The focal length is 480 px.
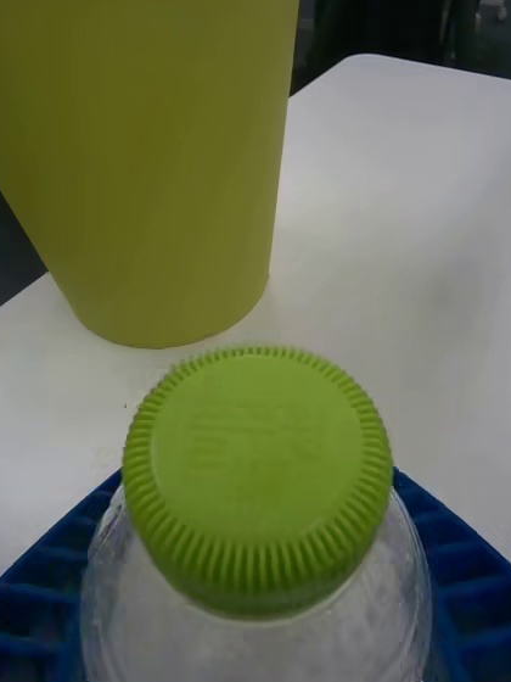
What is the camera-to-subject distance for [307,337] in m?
0.34

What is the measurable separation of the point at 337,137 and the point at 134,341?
35.1cm

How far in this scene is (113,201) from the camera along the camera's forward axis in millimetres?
231

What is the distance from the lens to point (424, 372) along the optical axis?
312 mm

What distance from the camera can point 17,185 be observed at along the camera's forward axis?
0.24 m

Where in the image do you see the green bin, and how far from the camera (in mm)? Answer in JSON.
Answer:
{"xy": [140, 124], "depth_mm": 202}

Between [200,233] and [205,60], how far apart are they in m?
0.09

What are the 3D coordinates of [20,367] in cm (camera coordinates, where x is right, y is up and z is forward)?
(-15.9, -1.8, 32.4)

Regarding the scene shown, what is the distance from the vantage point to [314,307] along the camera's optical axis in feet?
1.16

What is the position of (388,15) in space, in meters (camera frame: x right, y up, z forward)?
(0.334, 0.816, 1.169)

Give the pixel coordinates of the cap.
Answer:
[257, 476]

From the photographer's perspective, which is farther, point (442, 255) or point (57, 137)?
point (442, 255)

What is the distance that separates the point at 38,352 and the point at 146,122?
0.20 meters

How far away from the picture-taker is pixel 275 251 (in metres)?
0.40

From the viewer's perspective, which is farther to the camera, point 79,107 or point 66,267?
point 66,267

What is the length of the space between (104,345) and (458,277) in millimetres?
273

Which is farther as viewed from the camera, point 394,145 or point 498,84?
point 498,84

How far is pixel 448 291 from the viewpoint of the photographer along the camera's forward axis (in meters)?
0.36

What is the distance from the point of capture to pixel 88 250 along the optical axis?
260mm
